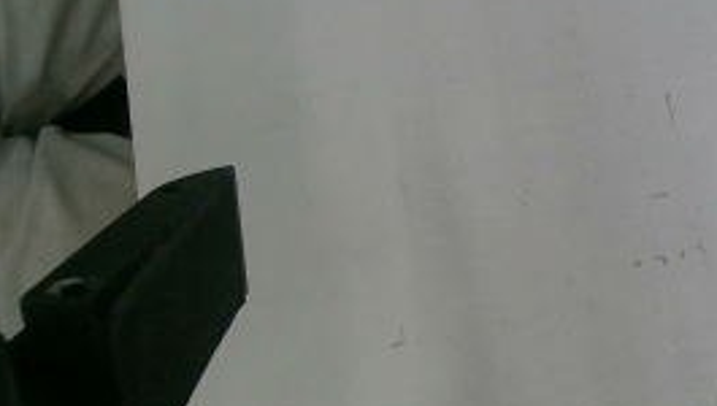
Input: What's the camera's distance to point x=482, y=196 in centimeters?
Output: About 25.0 centimeters.
Input: farther from camera: point x=296, y=207 than point x=188, y=385? Write 1 for yes and 0 for no.
Output: 1
Input: whether point x=104, y=71 is farther from the viewer than point x=385, y=204
Write 1 for yes and 0 for no.
Output: 1
Input: Give me the depth of point x=304, y=215. Measure in centimeters.
Output: About 25.8 centimeters.
Input: Distance from point x=482, y=196 to point x=188, y=385 in centimeters?
Output: About 18.6 centimeters.
Input: Find the depth of point x=707, y=231. Measure in centimeters.
Output: About 23.8 centimeters.
Input: How far do you reckon point x=304, y=215 is from point x=707, y=231 in centimeters?
Output: About 17.4 centimeters.
Input: Can you estimate how far point x=296, y=207 is from point x=104, y=71 in centimeters?
Output: About 31.8 centimeters.
